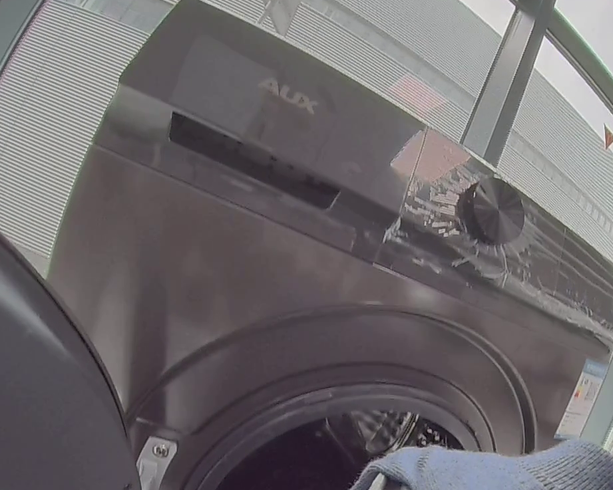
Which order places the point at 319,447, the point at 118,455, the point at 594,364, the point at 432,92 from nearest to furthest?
the point at 118,455 < the point at 594,364 < the point at 319,447 < the point at 432,92

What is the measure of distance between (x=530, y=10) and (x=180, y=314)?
5.173 feet

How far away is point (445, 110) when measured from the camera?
1.127m

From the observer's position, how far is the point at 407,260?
0.835 feet

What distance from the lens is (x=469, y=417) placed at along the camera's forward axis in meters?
0.284

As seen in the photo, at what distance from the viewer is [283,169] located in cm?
23.6

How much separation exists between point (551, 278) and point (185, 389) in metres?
0.337

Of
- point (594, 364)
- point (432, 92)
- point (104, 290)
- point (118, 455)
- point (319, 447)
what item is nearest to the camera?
point (118, 455)

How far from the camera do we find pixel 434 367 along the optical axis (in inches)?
10.88

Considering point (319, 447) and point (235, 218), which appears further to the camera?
point (319, 447)

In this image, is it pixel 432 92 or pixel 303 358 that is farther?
pixel 432 92

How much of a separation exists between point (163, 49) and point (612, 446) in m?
2.456

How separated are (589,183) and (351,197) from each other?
1.637m

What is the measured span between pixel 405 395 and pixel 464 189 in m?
0.182

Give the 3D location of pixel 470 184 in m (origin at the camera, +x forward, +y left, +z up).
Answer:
(0.263, -0.133, 0.053)

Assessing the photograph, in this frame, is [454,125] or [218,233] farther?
[454,125]

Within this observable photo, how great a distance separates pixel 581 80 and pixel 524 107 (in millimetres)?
473

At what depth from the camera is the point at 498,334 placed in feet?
0.911

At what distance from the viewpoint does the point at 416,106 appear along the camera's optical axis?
43.35 inches

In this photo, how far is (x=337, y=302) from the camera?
25.3 centimetres

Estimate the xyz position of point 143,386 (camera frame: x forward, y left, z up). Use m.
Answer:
(0.236, 0.121, -0.097)

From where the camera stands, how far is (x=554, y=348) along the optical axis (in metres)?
0.291

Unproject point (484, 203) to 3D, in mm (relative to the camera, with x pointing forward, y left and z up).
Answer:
(254, -142, 37)
